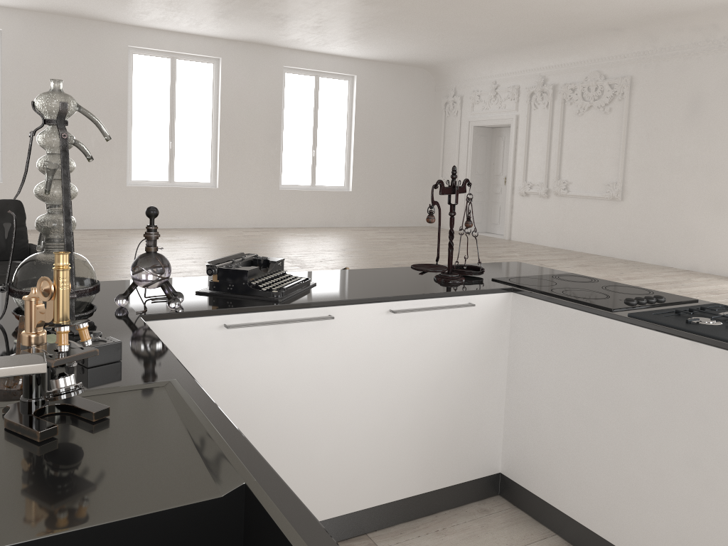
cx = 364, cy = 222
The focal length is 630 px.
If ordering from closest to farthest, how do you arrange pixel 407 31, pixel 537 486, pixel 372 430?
1. pixel 372 430
2. pixel 537 486
3. pixel 407 31

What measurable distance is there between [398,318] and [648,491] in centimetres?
98

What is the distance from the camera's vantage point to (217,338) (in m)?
1.95

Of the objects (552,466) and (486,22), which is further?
(486,22)

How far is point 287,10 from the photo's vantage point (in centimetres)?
1006

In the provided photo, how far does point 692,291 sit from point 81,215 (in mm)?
10120

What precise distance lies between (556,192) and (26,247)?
941 cm

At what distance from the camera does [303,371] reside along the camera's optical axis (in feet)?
6.94

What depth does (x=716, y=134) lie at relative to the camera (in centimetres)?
936

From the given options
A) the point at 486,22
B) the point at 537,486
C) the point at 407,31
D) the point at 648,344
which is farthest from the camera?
the point at 407,31

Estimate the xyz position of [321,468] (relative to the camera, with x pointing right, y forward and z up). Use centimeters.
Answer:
(-15, 219, -85)

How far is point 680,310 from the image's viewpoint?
218 centimetres

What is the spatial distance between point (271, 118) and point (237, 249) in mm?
4405

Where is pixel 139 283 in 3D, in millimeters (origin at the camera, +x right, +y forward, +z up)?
(-672, 1883, -182)

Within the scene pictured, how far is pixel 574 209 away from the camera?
38.3 ft

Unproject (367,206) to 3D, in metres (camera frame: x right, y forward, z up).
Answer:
(0.07, 14.71, 0.38)

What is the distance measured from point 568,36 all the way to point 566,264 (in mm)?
4119

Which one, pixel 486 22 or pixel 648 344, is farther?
pixel 486 22

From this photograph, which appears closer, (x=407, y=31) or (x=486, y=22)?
(x=486, y=22)

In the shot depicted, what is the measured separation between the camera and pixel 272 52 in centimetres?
1319

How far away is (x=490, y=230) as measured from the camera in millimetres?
14518

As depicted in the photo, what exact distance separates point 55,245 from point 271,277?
2.62ft

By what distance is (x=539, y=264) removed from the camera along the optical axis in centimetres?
963
